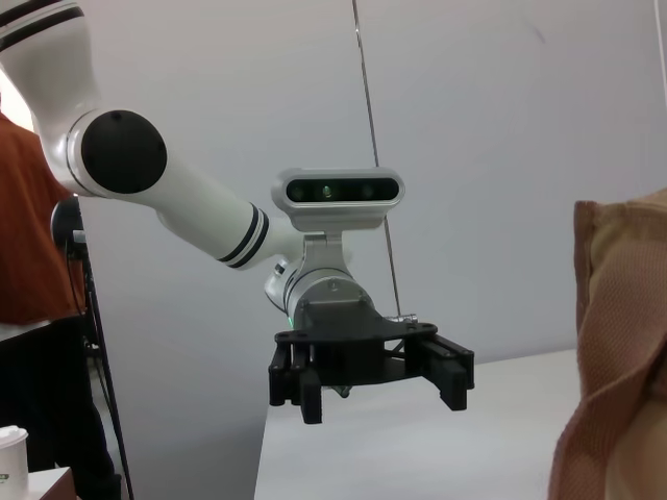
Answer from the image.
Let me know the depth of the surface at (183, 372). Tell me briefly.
0.857 metres.

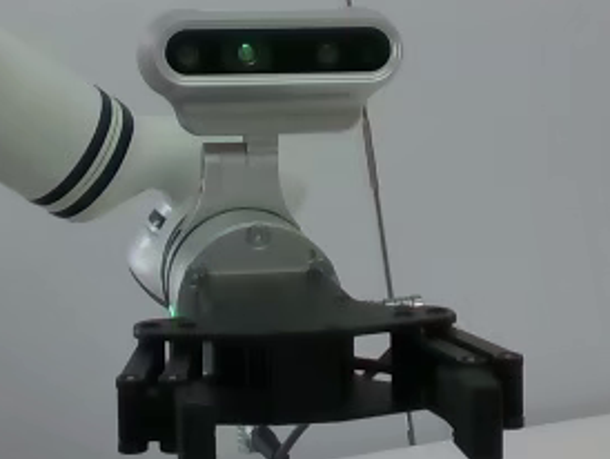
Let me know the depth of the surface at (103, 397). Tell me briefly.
0.890 metres.

